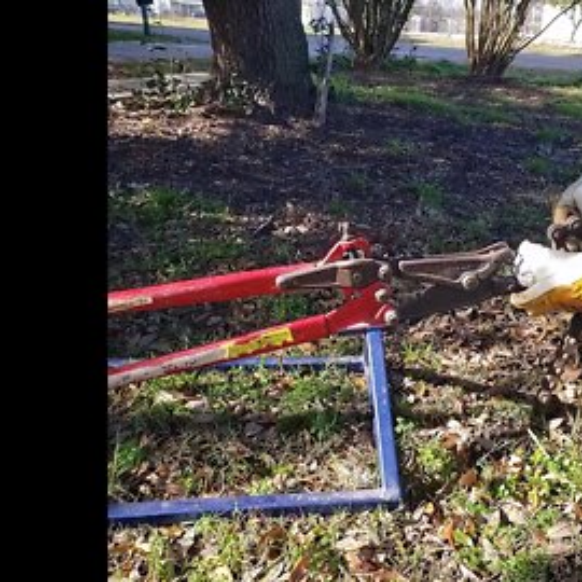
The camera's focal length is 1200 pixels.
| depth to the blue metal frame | 166 centimetres. |
